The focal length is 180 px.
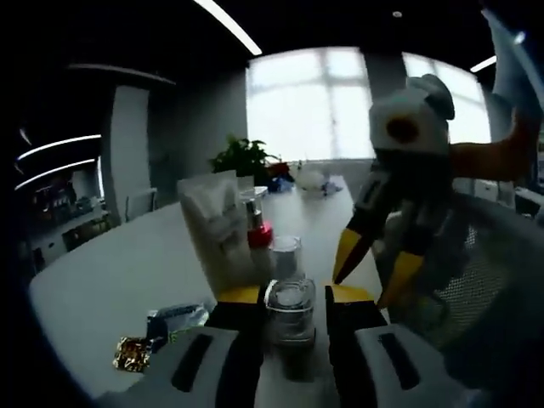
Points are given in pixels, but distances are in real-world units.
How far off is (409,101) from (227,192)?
0.16 meters

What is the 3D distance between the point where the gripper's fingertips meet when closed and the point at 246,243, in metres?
0.04

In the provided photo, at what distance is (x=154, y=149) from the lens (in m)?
2.48

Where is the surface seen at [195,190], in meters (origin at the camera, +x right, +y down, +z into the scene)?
(-0.055, -0.011, 0.094)

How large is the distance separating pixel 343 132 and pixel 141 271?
7.612 ft

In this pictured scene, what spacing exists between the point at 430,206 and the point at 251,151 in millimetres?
996

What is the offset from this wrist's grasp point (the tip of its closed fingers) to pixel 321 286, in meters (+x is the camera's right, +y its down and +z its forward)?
(0.053, 0.072, 0.138)

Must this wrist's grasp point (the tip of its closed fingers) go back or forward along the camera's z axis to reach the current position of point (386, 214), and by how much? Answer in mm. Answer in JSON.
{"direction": "forward", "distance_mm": 26}

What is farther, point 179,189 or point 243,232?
point 243,232

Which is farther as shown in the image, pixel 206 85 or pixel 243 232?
pixel 206 85

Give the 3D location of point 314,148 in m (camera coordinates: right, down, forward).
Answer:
(0.316, -0.771, 2.181)

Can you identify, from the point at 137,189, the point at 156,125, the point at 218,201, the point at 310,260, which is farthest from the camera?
the point at 156,125

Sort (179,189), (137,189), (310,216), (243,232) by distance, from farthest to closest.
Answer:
(137,189) > (310,216) > (243,232) > (179,189)

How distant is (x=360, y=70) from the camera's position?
5.733 ft

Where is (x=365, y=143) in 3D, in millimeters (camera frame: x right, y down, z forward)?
(960, -833, 2027)

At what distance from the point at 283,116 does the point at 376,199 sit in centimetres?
233.6

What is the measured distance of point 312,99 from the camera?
201.5 centimetres

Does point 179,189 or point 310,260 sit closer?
point 179,189

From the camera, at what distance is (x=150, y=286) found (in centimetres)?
25.2

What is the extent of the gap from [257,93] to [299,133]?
0.87 m

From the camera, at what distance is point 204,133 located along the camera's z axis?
7.696ft

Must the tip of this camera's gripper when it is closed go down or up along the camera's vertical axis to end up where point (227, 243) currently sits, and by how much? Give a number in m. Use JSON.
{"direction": "up", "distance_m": 0.027}

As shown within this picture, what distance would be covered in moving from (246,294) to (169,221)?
0.77 m

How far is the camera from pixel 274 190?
45.59 inches

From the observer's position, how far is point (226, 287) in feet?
0.37

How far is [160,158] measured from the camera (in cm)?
251.4

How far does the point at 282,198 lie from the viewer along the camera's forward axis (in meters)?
0.92
